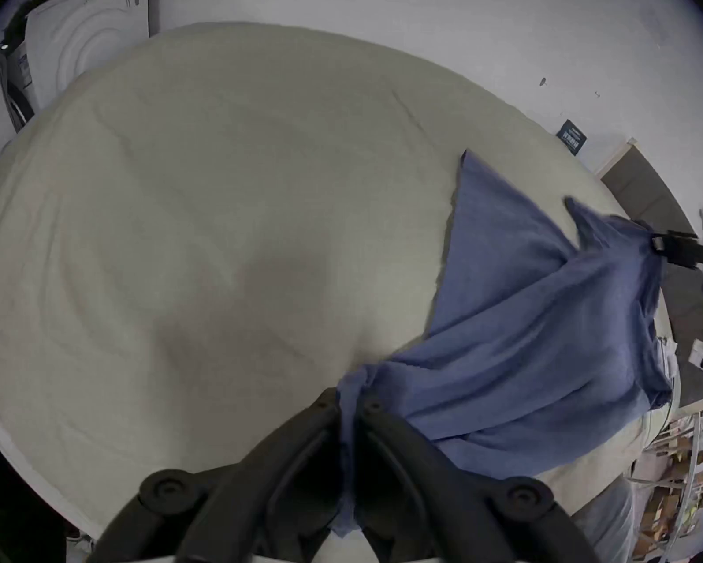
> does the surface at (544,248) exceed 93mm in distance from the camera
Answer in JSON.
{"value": true}
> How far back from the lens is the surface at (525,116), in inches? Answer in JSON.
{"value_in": 27.4}
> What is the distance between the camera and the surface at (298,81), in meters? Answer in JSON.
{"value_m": 0.252}
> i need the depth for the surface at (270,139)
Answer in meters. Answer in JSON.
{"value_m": 0.181}
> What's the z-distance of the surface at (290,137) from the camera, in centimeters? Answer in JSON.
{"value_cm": 18.8}
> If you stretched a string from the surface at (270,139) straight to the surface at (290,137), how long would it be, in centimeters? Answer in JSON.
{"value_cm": 1.8}
